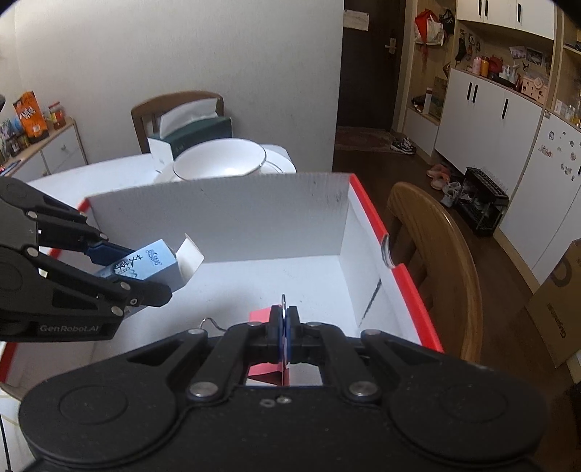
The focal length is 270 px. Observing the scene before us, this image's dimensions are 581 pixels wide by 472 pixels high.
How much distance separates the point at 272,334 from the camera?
101 mm

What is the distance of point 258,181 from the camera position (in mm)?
244

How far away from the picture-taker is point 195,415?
0.047 meters

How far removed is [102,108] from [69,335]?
1.356 meters

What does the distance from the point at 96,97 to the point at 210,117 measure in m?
0.962

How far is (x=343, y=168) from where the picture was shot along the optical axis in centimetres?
208.9

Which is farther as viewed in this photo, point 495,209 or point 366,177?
point 366,177

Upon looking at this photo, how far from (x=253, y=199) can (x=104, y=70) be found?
1.234m

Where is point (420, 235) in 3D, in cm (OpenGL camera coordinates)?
(20.4, 1.8, -37.4)

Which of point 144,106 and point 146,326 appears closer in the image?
point 146,326

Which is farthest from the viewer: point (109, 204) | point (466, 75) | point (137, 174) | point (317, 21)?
point (466, 75)

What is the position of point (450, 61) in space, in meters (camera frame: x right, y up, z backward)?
(1.414, 1.603, -1.583)

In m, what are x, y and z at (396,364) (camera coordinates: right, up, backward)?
(0.031, -0.032, -0.065)

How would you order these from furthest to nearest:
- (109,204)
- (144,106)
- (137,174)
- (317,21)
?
(144,106) → (317,21) → (137,174) → (109,204)

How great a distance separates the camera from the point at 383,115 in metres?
2.638

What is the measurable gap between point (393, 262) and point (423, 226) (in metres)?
0.233

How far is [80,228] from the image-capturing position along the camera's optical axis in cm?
14.7

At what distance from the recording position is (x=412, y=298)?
0.146 metres

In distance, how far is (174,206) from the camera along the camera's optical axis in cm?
25.1

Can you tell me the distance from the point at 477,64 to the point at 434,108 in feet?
2.345

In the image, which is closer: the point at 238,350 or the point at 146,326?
the point at 238,350

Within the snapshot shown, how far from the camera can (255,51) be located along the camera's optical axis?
0.906m

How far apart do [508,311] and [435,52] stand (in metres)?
2.371
